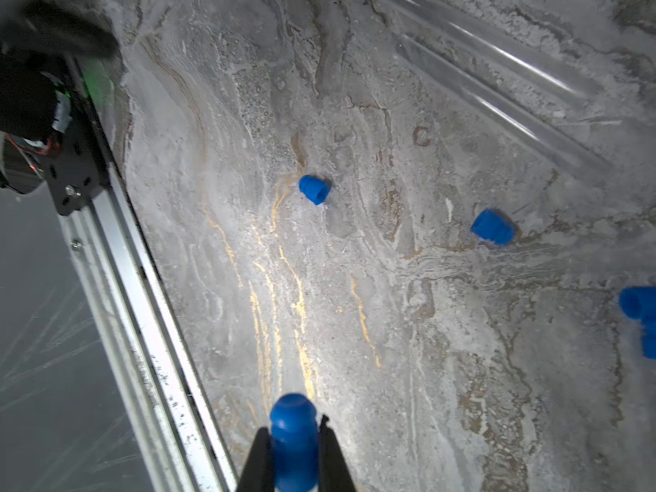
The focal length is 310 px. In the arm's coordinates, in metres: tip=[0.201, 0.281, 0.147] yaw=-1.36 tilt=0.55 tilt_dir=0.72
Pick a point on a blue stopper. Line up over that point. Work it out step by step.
Blue stopper: pixel (293, 445)
Going straight down, the gripper lands at: (306, 449)
Gap right in the picture: about -0.001 m
Gap up in the picture: about 0.005 m
Picture right, in the arm's axes = (cos(yaw), sin(yaw)) = (cos(-1.36), sin(-1.36)) = (0.209, -0.978)
Picture up, in the arm's axes = (-sin(yaw), cos(yaw)) = (0.978, 0.209)
Move = gap right * picture right + gap up * picture up = -0.001 * (0.209, -0.978) + 0.005 * (0.978, 0.209) = (0.005, 0.002) m
Goal = tip + move = (0.201, 0.281) + (0.005, 0.002) = (0.206, 0.283) m
Length of the move = sqrt(0.005^2 + 0.002^2) = 0.005 m
Lined up before moving (within 0.02 m)? 0.005 < 0.02, so yes
